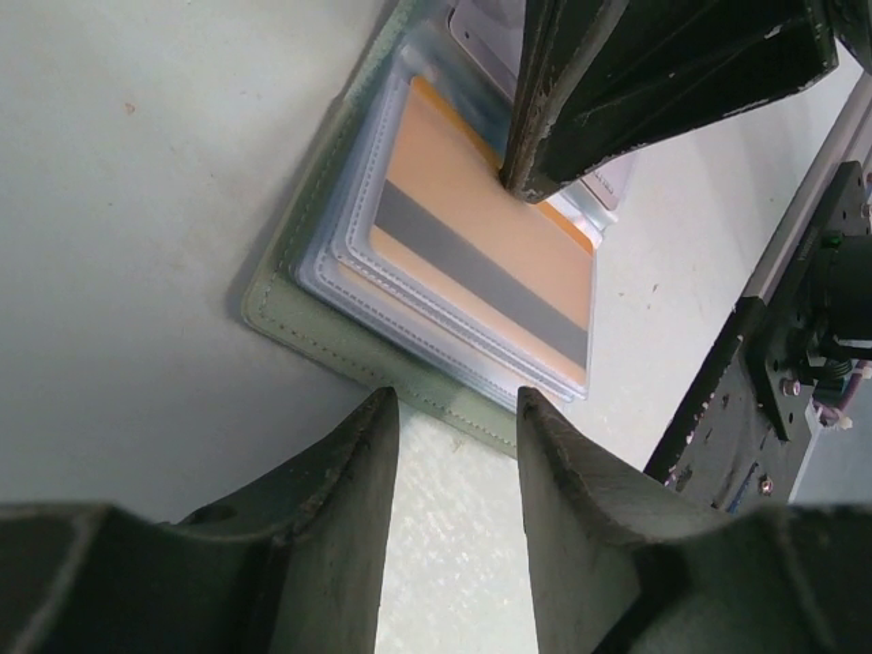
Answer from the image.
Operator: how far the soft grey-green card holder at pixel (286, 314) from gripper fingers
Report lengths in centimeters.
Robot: roughly 4.7 cm
